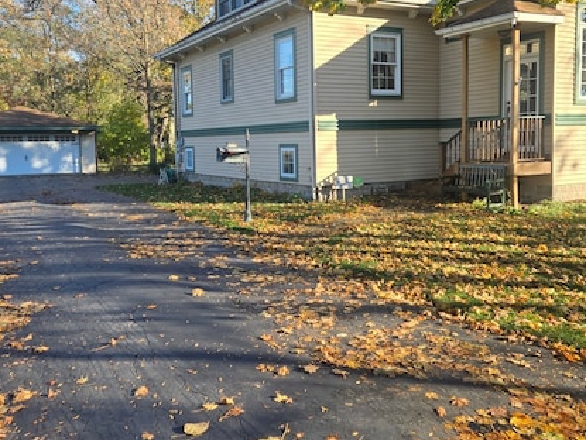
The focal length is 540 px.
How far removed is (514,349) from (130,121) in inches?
1067

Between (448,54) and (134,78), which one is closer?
(448,54)

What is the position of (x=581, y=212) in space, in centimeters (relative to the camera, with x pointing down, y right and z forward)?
(-17, 578, 1080)

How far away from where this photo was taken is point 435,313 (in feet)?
17.4

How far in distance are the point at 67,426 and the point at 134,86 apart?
28.0m

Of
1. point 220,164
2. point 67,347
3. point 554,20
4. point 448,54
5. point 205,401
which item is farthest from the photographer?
point 220,164

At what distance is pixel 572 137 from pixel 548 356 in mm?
9300

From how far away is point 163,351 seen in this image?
4461 mm

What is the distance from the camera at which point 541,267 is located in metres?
6.87

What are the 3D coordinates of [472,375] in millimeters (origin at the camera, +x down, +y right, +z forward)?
(1106, 1282, 3960)

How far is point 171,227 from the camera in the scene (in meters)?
10.4

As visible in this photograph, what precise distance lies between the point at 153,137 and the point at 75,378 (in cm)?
2321

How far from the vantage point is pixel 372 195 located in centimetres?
1372

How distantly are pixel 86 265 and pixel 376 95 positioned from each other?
28.3 feet

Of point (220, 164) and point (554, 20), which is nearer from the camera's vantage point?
point (554, 20)

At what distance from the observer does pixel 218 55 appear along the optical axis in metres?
17.3

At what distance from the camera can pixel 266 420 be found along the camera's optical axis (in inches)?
133

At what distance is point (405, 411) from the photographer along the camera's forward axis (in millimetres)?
3474

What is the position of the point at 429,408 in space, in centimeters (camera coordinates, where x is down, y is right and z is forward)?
(117, 86, 350)

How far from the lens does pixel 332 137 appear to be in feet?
42.8

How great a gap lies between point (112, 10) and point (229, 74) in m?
12.8

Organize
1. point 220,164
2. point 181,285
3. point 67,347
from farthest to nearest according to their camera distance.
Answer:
point 220,164 → point 181,285 → point 67,347

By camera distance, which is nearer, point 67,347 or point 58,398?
point 58,398
